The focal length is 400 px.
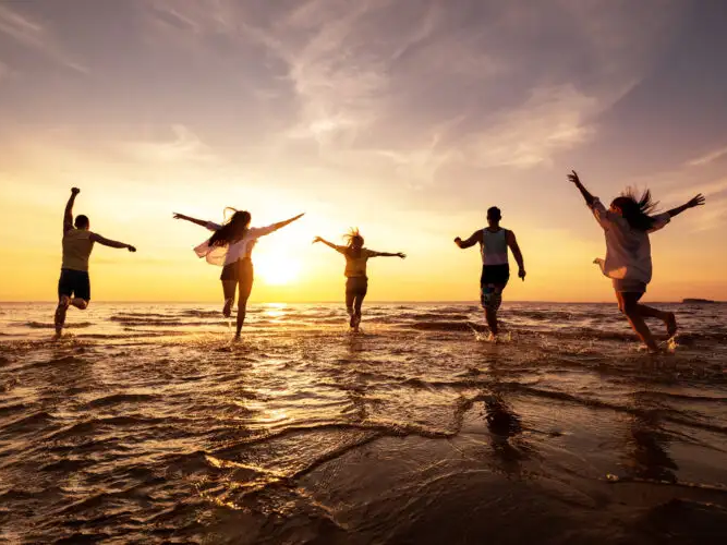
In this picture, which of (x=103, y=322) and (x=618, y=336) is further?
(x=103, y=322)

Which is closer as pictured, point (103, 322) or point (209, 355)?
point (209, 355)

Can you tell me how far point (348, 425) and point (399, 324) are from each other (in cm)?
1213

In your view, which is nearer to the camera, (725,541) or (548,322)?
(725,541)

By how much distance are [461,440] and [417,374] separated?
2.22 metres

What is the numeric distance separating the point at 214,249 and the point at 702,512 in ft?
29.3

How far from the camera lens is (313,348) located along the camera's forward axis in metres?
7.15

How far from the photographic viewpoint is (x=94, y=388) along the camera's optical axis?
12.5ft

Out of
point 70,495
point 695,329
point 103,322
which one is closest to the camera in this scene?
point 70,495

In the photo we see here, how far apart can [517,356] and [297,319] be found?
12.6m

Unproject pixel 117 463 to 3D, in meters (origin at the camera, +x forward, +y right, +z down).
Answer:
(2.12, -1.32, 1.03)

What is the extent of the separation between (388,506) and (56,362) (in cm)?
552

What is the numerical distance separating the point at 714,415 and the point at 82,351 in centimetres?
792

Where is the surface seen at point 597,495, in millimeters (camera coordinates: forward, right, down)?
(1730, 1024, 976)

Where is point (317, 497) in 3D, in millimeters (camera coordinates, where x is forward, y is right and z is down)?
(1764, -203, 1005)

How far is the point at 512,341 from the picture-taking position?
8.58 m

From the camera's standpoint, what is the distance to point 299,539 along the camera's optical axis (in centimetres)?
147

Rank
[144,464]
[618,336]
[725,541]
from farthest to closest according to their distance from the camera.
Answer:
[618,336], [144,464], [725,541]

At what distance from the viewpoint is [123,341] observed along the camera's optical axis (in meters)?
8.17

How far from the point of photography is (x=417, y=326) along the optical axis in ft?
44.5

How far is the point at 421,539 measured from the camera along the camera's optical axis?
1.45 metres

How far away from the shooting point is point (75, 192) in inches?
337

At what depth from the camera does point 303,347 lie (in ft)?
24.0
